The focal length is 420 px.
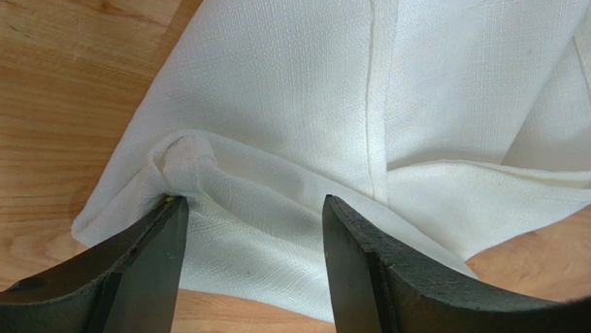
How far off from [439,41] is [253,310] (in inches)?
5.93

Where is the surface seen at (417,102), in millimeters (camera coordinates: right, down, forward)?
(55, -29, 194)

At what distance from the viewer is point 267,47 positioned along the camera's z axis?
0.468 feet

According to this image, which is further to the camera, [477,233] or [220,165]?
[477,233]

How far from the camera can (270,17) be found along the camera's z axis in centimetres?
13.9

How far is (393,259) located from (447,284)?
16 mm

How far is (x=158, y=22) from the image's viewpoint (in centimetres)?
12.3

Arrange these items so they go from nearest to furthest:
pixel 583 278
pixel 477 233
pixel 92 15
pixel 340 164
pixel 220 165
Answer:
pixel 92 15
pixel 220 165
pixel 340 164
pixel 477 233
pixel 583 278

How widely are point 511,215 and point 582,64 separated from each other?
77 mm

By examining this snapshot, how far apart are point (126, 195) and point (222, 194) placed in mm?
32

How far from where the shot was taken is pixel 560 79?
0.205 metres

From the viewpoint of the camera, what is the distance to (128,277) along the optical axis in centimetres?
7.9

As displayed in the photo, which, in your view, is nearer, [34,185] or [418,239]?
[34,185]

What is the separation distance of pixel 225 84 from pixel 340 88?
0.156 ft

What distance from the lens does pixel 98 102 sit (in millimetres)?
124

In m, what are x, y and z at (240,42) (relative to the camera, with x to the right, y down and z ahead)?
(-0.019, -0.041, 0.137)

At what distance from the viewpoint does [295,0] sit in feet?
0.459

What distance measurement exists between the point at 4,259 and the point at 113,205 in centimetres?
3.9

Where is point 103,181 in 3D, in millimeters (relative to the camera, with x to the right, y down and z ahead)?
(-64, 5, 133)

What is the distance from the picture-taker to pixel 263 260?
0.571ft

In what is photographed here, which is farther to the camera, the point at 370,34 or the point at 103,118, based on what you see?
the point at 370,34

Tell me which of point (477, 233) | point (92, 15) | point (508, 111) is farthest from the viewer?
point (477, 233)

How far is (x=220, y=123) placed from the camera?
14.9 cm
